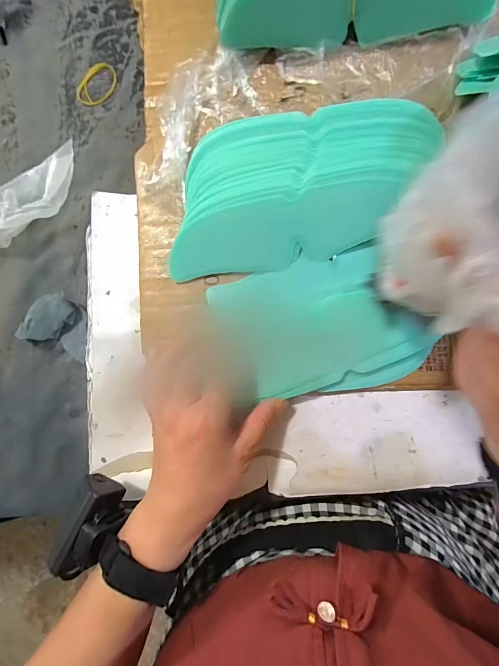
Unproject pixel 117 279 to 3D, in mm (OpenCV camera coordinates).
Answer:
(-133, -54, 333)

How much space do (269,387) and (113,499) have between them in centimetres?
16.0

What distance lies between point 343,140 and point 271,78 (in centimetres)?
11.4

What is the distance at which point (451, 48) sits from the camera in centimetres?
31.3

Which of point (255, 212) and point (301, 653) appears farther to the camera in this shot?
point (255, 212)

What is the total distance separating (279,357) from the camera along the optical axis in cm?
30.6

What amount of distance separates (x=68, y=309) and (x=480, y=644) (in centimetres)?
38.4

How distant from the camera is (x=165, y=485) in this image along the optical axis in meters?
0.251

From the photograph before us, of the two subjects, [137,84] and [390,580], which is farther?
[137,84]

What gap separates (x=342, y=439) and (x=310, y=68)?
0.361 meters

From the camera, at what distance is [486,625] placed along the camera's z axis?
247mm

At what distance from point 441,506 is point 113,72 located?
1.967 feet

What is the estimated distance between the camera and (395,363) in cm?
29.6

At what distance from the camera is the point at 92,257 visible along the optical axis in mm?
333

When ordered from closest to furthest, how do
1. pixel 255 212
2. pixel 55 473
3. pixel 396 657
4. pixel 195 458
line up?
1. pixel 396 657
2. pixel 195 458
3. pixel 255 212
4. pixel 55 473

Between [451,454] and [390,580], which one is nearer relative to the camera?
[390,580]

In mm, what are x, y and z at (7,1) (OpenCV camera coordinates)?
(-254, -348, 348)

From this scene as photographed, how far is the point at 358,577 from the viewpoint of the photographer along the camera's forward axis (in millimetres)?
240

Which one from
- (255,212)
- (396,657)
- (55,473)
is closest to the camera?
(396,657)

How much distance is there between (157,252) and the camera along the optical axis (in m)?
0.320

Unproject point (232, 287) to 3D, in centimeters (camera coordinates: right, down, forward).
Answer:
(-1.7, -4.3, 31.4)

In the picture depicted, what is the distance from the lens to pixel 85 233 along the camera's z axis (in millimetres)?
334

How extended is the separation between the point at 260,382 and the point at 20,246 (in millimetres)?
279
